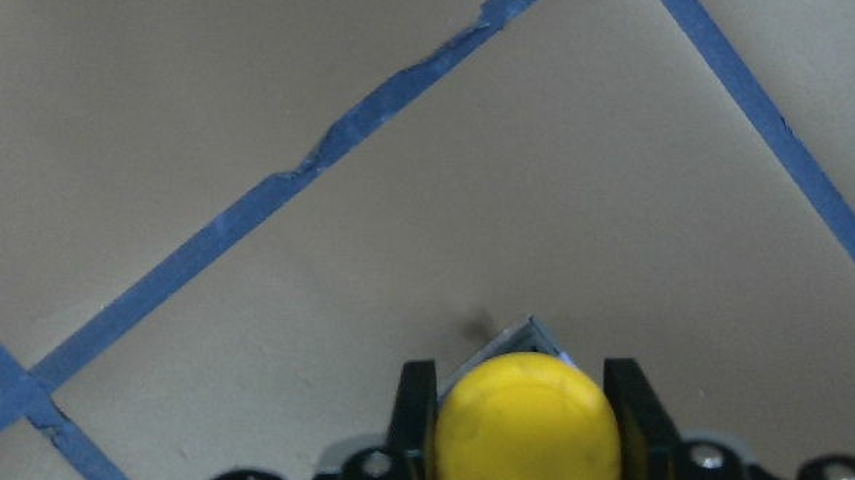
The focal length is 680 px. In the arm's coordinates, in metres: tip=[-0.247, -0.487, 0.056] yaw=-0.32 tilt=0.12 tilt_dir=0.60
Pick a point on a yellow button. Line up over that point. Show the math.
Yellow button: at (525, 448)
Where the gripper would land: (518, 400)
Offset right in the image ≈ -0.003 m
Offset up in the image ≈ 0.001 m
Image right, in the arm's axes = (cos(yaw), sin(yaw)) = (cos(-0.32), sin(-0.32)) = (0.949, -0.315)
Image up, in the arm's axes = (-sin(yaw), cos(yaw)) = (0.315, 0.949)
Move = offset right * image right + offset up * image up = -0.003 * (0.949, -0.315) + 0.001 * (0.315, 0.949) = (-0.003, 0.002) m
Goal = tip + move = (-0.247, -0.487) + (-0.003, 0.002) = (-0.250, -0.485) m
Length of the move = sqrt((-0.003)^2 + 0.002^2) = 0.004 m
Already lined up (within 0.02 m)? 0.004 < 0.02, so yes
